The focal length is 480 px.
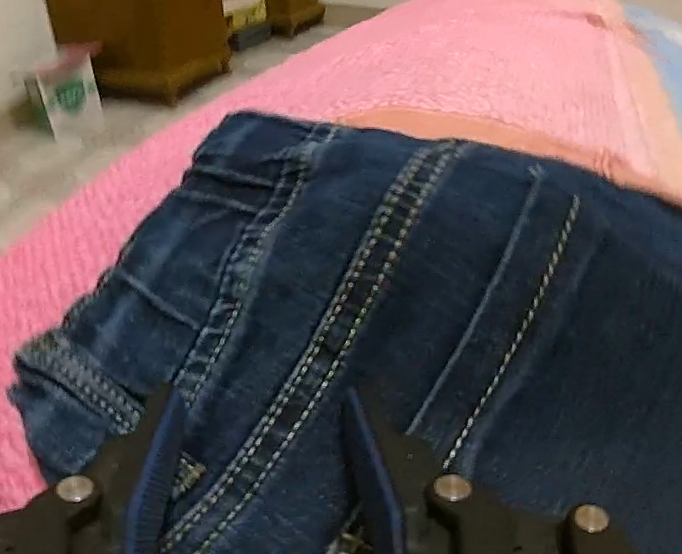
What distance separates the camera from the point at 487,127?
23.8 centimetres

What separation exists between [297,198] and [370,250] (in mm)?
31

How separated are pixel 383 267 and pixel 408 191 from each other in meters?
0.03

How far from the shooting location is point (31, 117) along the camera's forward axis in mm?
1383

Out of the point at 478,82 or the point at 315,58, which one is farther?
the point at 315,58

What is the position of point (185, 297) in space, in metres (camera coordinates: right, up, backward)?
(-0.048, -0.006, -0.144)

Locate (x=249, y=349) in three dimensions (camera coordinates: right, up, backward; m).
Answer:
(-0.026, -0.021, -0.135)

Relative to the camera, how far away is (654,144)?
0.914 feet

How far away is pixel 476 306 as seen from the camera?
5.20 inches

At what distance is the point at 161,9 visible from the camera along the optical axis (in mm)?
1245

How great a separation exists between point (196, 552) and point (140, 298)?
8.1cm

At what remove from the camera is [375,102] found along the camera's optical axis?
0.28 metres

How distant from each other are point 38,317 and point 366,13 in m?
2.32

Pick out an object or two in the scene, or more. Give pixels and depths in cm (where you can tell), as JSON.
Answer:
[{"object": "bed", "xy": [469, 55], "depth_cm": 35.2}, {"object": "small box", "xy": [61, 94], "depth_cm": 128.1}, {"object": "jeans", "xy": [548, 337]}]

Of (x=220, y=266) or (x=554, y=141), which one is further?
(x=554, y=141)

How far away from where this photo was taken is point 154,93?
57.37 inches

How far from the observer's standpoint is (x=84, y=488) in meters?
0.07
